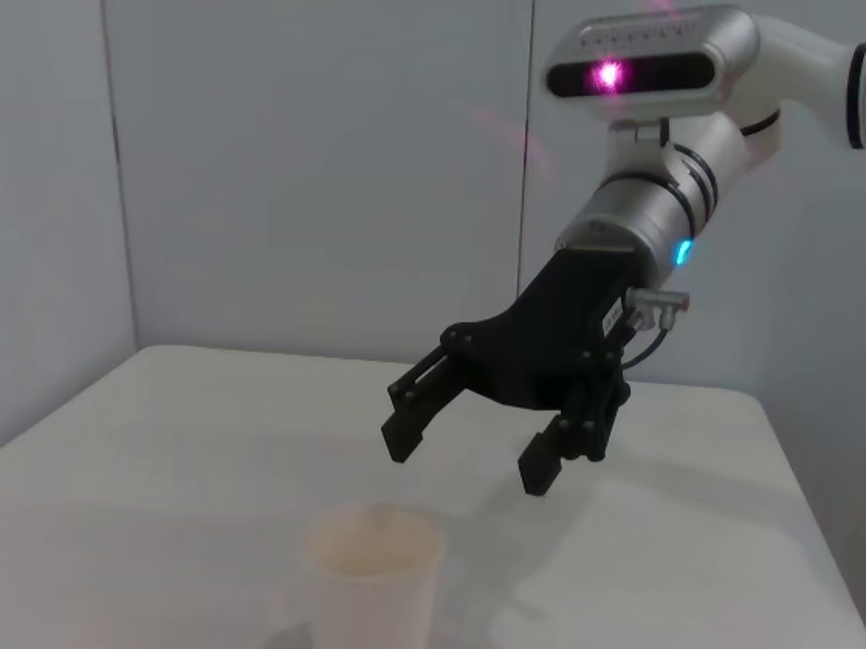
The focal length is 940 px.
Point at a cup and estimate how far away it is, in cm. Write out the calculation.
Position in the image: (371, 612)
Opposite edges: (310, 608), (433, 608)
Size in the image = 433 - 310 = 123 px
Actual size ≈ 5.8 cm
Depth = focal length × actual size / size in the image = 940 × 5.8 / 123 = 44.3 cm
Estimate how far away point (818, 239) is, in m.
0.829
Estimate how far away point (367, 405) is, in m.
0.838
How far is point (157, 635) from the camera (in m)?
0.515
